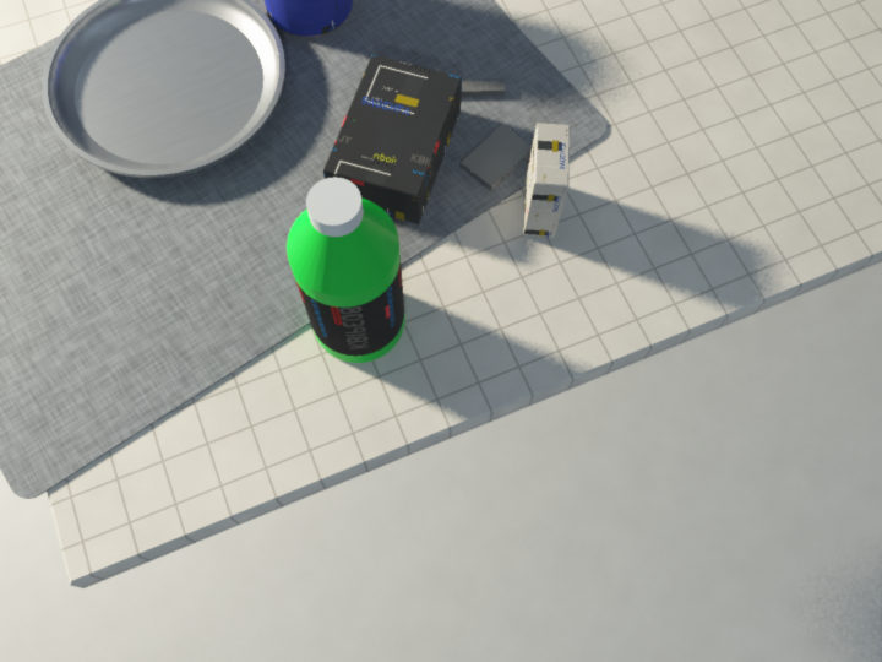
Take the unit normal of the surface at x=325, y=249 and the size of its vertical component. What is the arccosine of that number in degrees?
approx. 58°

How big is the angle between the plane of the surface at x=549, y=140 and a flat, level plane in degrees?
approx. 0°

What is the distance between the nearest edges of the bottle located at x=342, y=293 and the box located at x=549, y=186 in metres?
approx. 0.107 m

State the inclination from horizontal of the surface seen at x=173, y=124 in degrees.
approx. 0°

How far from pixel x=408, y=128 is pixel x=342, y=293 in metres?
approx. 0.189 m

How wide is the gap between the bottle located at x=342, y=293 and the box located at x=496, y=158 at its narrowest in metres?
approx. 0.112 m

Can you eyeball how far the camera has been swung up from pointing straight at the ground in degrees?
approx. 22°

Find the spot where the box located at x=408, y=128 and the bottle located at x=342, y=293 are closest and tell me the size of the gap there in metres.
approx. 0.054 m

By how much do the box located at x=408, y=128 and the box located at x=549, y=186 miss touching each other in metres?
approx. 0.067 m

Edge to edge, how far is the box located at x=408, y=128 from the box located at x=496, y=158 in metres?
approx. 0.014 m

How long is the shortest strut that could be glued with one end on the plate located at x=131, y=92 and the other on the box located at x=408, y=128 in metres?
approx. 0.063 m

